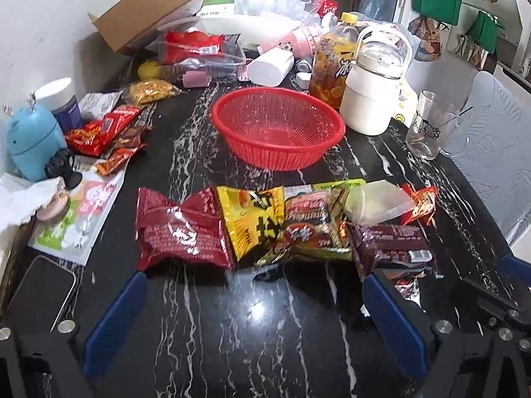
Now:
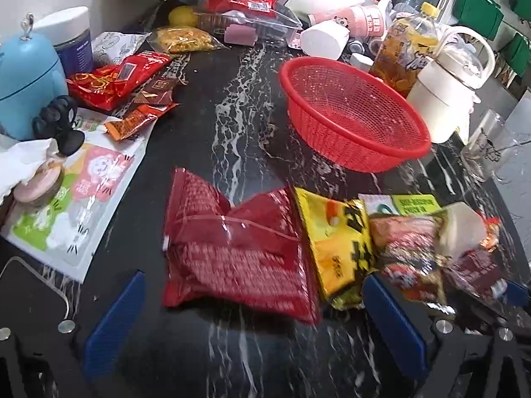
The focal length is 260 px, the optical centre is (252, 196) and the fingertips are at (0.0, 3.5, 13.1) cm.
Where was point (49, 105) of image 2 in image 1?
[55, 155]
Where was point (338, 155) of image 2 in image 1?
[265, 162]
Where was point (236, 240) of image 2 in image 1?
[174, 220]
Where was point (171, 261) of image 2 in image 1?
[141, 245]
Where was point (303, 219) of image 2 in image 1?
[222, 206]
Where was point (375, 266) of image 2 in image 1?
[281, 231]
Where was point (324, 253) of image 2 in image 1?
[240, 228]
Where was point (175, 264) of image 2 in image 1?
[143, 246]
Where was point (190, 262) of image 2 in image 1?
[148, 238]
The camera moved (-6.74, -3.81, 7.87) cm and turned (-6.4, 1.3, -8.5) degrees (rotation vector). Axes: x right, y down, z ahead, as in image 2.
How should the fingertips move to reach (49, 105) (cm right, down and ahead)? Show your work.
Same point in image 1: (55, 155)
Lens distortion: too large to triangulate
Estimated depth ~ 16.6 cm
Right of the camera ~ -17.8 cm
Down from the camera ~ -8.0 cm
From the fingertips = (right, down, depth) - fingertips = (-17.8, -8.0, 16.6) - (0.0, 3.5, 13.1) = (-17.8, -11.5, 3.5) cm
Would the fingertips close on that exact spot? no
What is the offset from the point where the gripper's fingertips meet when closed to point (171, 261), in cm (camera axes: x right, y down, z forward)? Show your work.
Same point in image 1: (141, 245)
Lens distortion: small
Corrected for the turn = (141, 245) rotated by (6.4, -1.3, 8.5) degrees = (131, 199)
Parallax in y = 199 - 261 = -62 px
Pixels from centre = 199 - 196 = 3 px
Depth = (focal length * move down - pixels from centre * move ahead) / parallax = (260 * (-3.81) - 3 * 7.87) / (-62) = (-990.6 - 23.61) / (-62) = -1014.21 / (-62) = 16.4 cm
Right of the camera ~ -5.4 cm
Down from the camera ~ 4.3 cm
From the fingertips = (right, down, depth) - fingertips = (-5.4, 4.3, 16.4) - (0.0, 3.5, 13.1) = (-5.4, 0.8, 3.3) cm
Would the fingertips close on that exact spot? no
